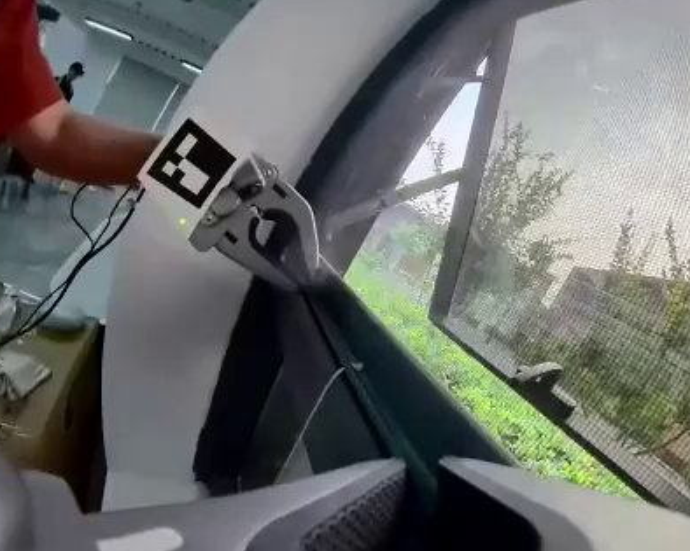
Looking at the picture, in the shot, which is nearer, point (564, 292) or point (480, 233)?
point (564, 292)

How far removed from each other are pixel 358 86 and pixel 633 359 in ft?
2.055

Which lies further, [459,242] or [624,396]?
[459,242]

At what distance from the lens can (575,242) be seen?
327mm

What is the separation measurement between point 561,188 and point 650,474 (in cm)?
46.6

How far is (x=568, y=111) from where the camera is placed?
0.335m

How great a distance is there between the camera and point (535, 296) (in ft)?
1.264

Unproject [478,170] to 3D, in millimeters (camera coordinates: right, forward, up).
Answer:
(274, 523, 239)

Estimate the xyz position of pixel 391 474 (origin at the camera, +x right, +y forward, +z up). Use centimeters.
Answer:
(1.4, 8.1, -7.3)

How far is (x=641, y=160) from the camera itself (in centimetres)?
22.4

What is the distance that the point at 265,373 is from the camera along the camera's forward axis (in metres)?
0.561

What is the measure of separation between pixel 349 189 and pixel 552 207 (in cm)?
36.0

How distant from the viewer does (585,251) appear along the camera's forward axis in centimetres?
30.8

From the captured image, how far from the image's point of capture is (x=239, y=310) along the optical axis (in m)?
0.519

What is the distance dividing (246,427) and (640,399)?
2.543ft

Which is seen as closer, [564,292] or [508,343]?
[564,292]

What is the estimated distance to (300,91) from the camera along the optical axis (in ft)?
1.442
